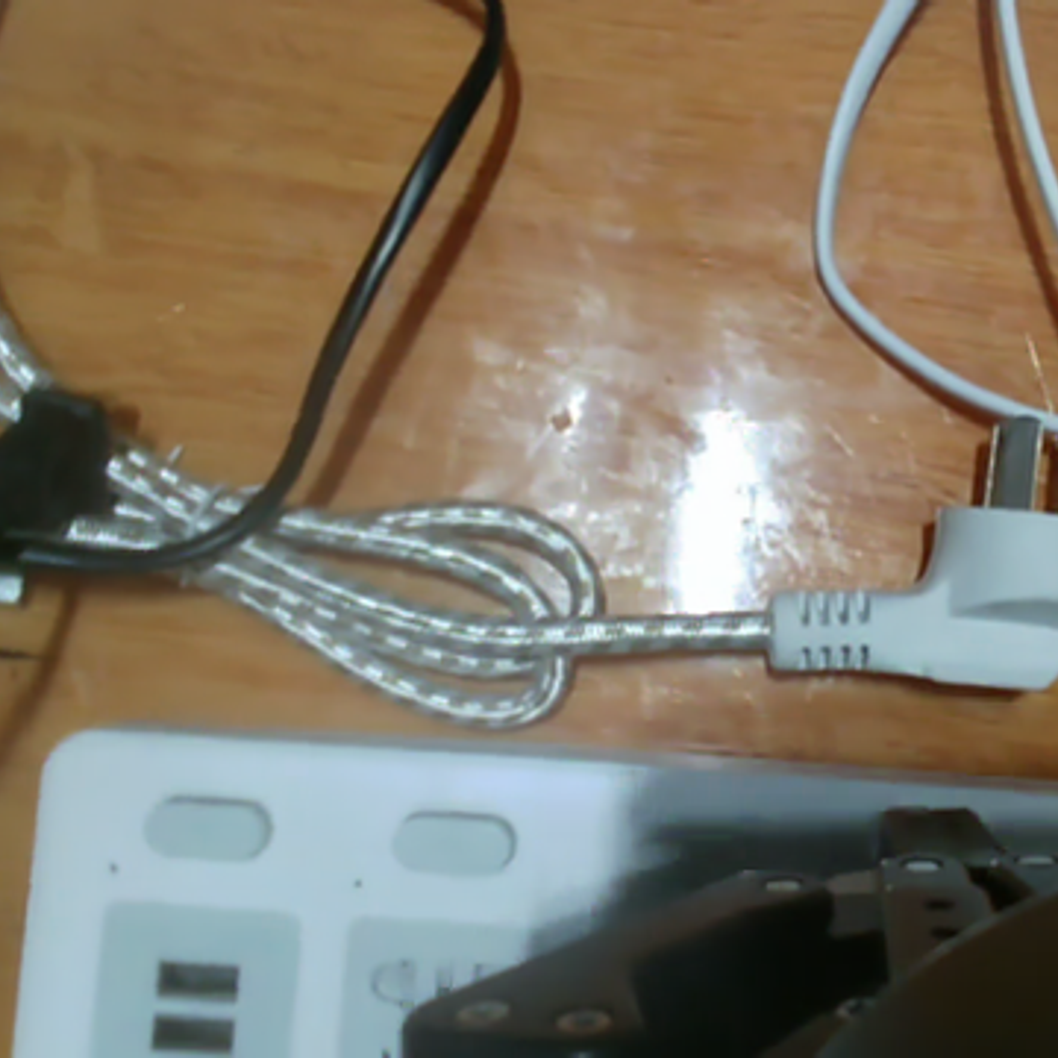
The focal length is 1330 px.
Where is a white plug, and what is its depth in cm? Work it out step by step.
Position in the image: (1015, 603)
Edge pixels: (935, 539), (1048, 686)
Apparent span = √((1048 − 935)² + (686 − 539)²) = 185 px
True span ≈ 3.3 cm
Depth = focal length × true span ÷ apparent span = 1330 × 3.3 ÷ 185 = 23.7 cm
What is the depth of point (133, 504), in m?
0.255
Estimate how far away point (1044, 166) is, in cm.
25.3
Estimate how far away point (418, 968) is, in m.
0.228
